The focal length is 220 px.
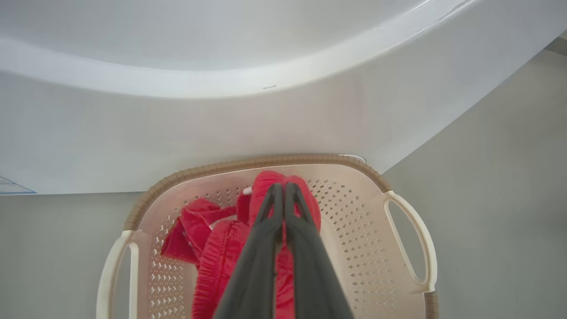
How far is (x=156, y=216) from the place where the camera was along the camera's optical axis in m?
0.24

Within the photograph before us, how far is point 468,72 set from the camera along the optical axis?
18.3 cm

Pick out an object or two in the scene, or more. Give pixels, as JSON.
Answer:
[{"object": "red cloth", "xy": [212, 248]}]

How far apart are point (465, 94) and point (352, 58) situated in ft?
0.45

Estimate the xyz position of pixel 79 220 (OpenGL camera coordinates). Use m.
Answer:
(-0.306, -0.100, -0.310)

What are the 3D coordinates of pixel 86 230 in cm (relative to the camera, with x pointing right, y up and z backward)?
(-29.2, -11.3, -30.7)

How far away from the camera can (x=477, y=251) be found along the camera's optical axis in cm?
43.3

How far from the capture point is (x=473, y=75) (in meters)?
0.19

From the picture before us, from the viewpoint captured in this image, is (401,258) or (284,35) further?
(401,258)

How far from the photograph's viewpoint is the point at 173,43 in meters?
0.15

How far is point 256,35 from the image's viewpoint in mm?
153

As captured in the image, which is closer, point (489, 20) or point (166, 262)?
point (489, 20)

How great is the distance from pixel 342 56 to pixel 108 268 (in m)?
0.27

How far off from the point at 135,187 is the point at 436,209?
573 mm

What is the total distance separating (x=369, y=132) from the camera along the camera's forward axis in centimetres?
25.2

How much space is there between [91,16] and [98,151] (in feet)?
0.47

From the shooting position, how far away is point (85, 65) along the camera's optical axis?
0.491 feet

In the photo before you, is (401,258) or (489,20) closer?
(489,20)
